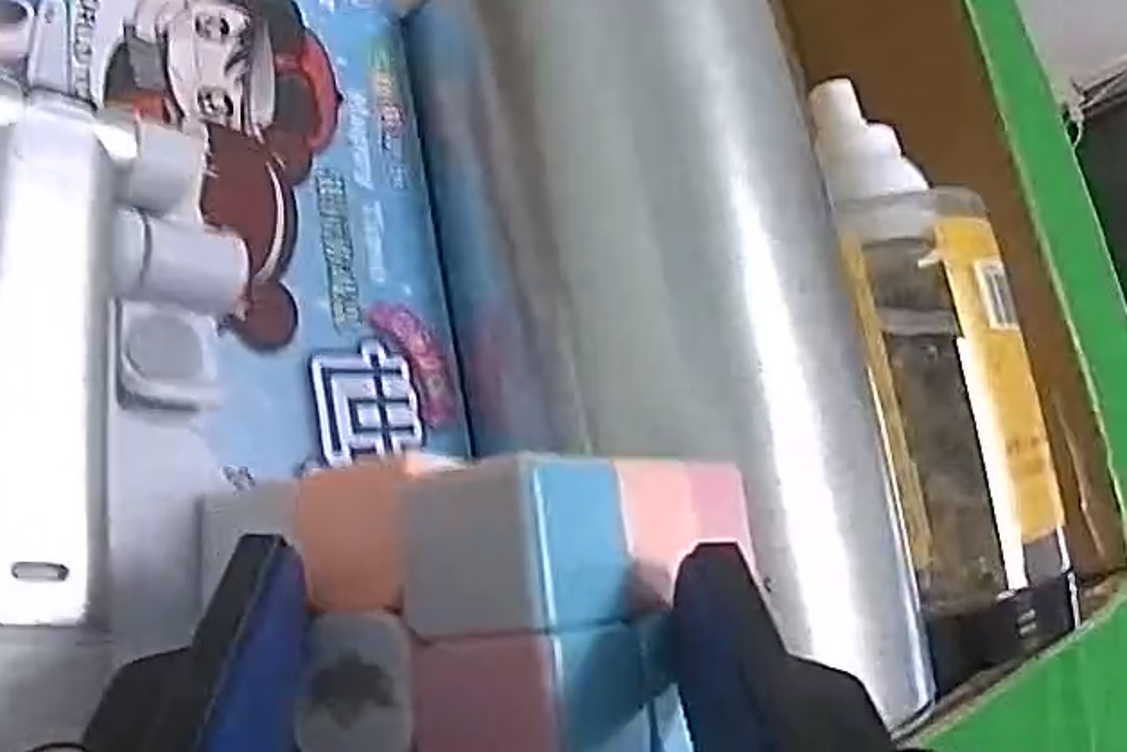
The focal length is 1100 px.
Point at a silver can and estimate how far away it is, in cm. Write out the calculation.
Location: (641, 259)
Edges: (467, 383), (852, 303)
Apparent size = √((852 − 467)² + (383 − 303)²) = 393 px
Physical size ≈ 7.4 cm
Distance from the camera = focal length × physical size ÷ apparent size = 1100 × 7.4 ÷ 393 = 20.7 cm
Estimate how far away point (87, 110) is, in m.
0.140
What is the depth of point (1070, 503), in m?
0.323
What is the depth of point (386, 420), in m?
0.184
